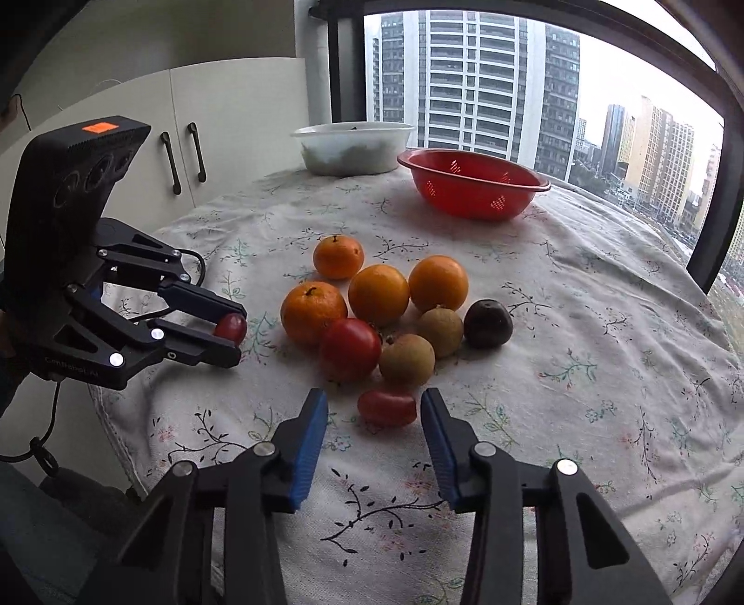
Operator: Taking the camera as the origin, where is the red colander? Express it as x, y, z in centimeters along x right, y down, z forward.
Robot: (9.0, -13.9, 25.1)
